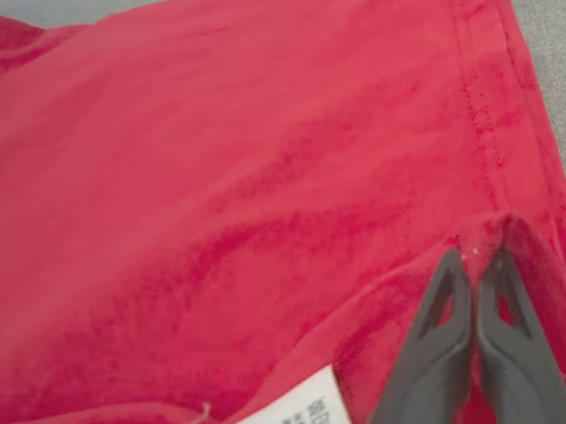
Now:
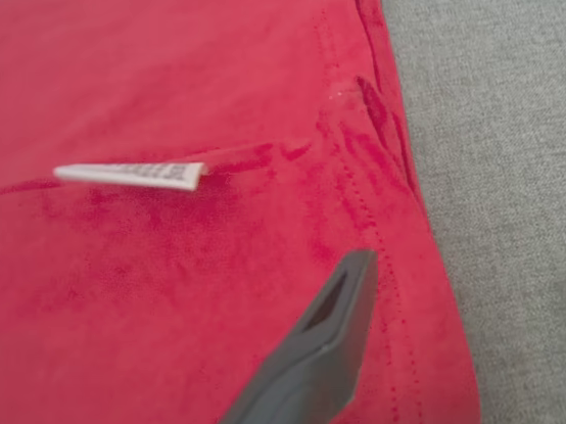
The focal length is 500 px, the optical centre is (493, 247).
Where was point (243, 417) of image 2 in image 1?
on the gripper
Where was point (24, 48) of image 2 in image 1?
[158, 94]
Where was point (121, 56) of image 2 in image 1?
[258, 109]
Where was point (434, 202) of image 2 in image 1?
out of view
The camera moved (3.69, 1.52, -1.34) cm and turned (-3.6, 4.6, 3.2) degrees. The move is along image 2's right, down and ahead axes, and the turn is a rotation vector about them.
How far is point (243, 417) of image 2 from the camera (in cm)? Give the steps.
Same point in image 1: it moves with the camera, so can't triangulate
Estimated depth ≈ 6.9 cm
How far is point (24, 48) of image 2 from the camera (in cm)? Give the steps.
Same point in image 1: (158, 94)
Lens distortion: too large to triangulate
Estimated depth ≈ 18.6 cm
